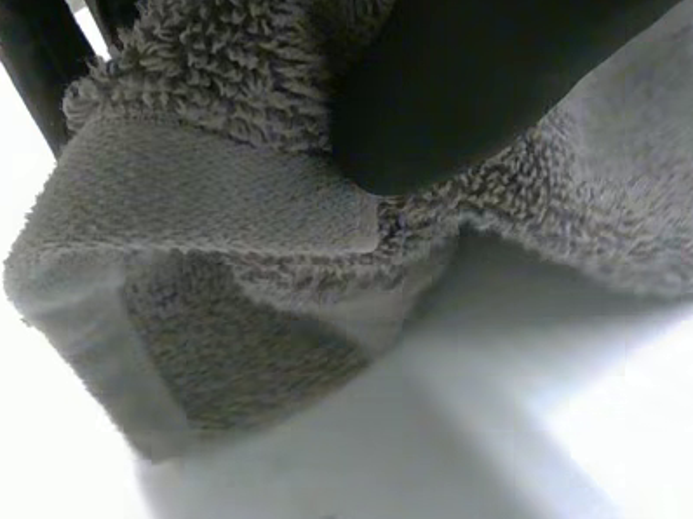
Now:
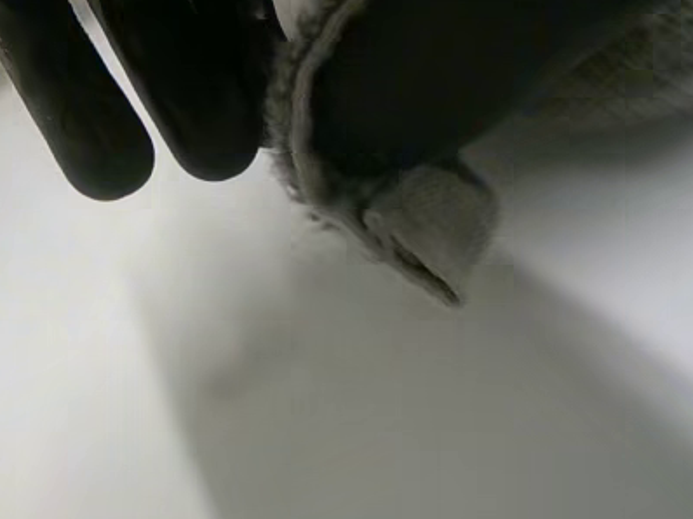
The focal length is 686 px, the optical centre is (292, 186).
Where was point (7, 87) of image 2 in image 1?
out of view
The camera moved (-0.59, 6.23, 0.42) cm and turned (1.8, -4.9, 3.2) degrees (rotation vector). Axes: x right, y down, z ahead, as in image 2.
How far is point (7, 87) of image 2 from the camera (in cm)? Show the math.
In image 1: out of view, so can't triangulate
Estimated depth ≈ 64.8 cm
